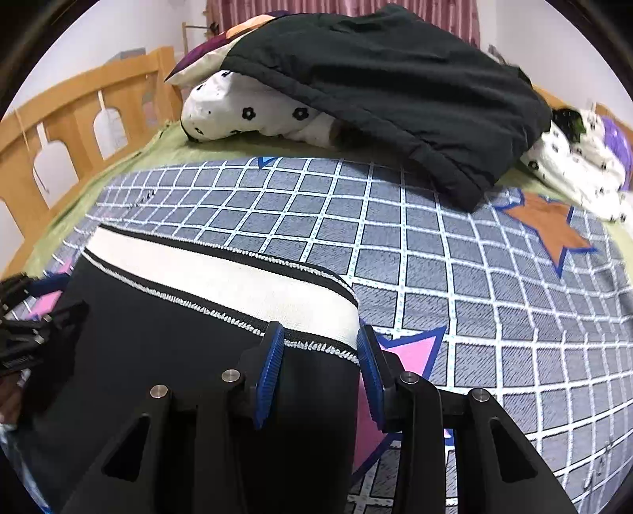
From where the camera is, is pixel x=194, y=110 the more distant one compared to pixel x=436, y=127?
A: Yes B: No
A
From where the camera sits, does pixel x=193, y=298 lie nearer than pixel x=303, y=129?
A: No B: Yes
B
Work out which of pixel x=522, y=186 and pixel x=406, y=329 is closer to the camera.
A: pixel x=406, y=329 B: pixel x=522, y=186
A
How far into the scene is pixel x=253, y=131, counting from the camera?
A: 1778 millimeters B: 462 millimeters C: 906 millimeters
B
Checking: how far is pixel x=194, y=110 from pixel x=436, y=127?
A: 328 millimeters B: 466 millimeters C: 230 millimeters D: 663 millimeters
B
